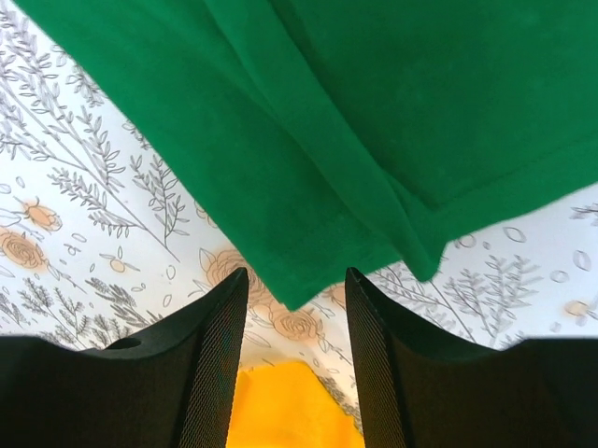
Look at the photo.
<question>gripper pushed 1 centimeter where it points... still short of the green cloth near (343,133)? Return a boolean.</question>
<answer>True</answer>
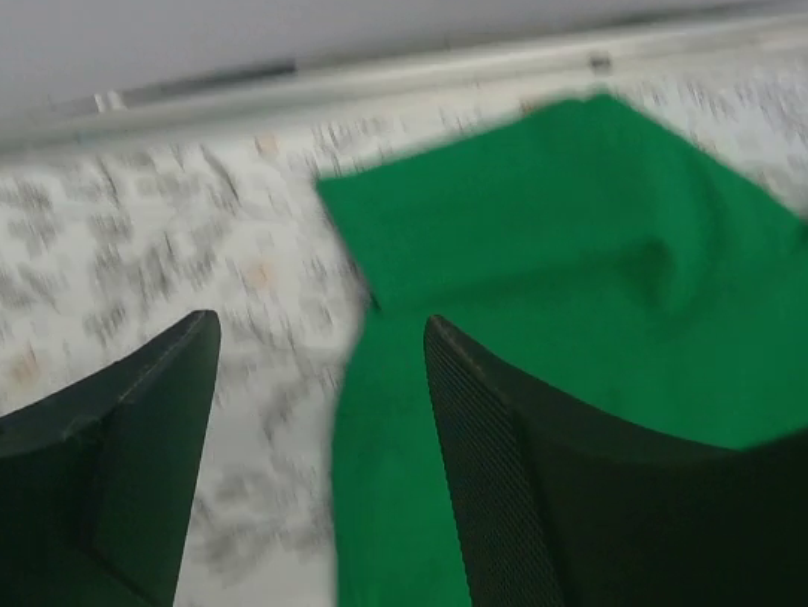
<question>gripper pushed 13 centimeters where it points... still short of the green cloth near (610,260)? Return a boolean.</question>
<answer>False</answer>
